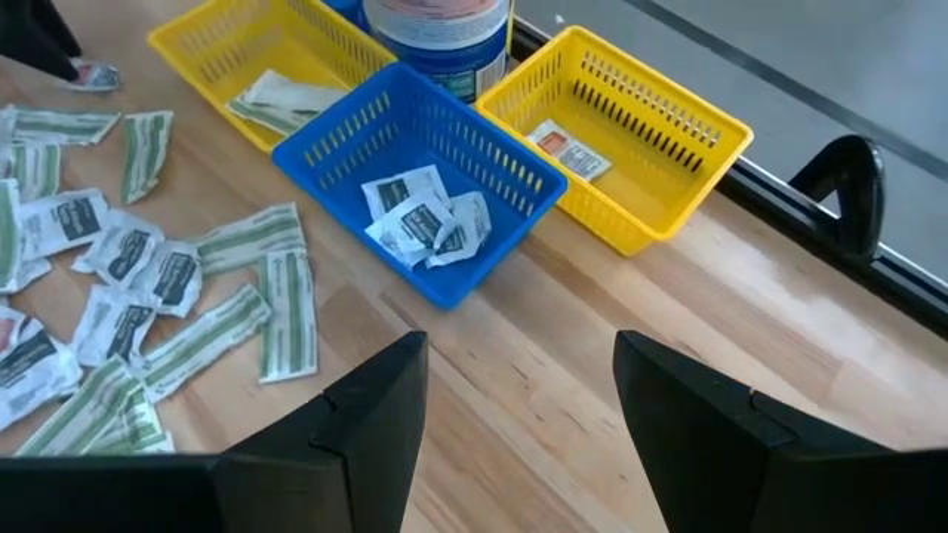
The sideways and vertical offset from the gripper's axis to the blue bin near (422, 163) is 6 cm to the left and 0 cm up.
The gripper's remaining advance to be level with the blue bin is 27 cm.
